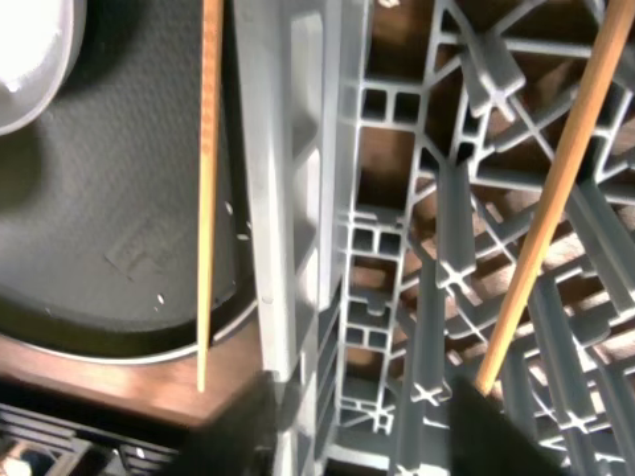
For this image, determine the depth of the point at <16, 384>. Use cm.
Approx. 42.1 cm.

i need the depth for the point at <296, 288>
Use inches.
Approx. 5.7 in.

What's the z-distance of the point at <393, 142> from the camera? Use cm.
Approx. 19.9 cm.

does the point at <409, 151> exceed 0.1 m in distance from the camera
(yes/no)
Yes.

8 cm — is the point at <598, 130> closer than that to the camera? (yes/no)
No.

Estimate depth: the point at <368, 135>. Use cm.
Approx. 20.1 cm.

